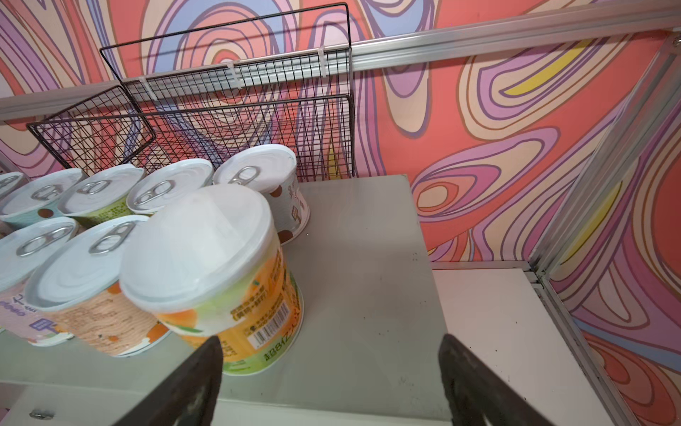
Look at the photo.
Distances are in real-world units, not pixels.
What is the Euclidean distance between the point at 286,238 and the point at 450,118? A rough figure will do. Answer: approximately 35 centimetres
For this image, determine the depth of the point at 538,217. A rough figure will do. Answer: approximately 51 centimetres
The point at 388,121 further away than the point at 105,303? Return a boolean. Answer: true
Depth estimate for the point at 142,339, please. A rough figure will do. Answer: approximately 17 centimetres
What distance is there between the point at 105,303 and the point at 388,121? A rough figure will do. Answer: approximately 42 centimetres
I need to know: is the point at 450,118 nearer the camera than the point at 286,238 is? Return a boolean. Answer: false
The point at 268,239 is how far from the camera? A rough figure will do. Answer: approximately 12 centimetres
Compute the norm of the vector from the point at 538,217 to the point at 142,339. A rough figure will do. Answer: approximately 67 centimetres
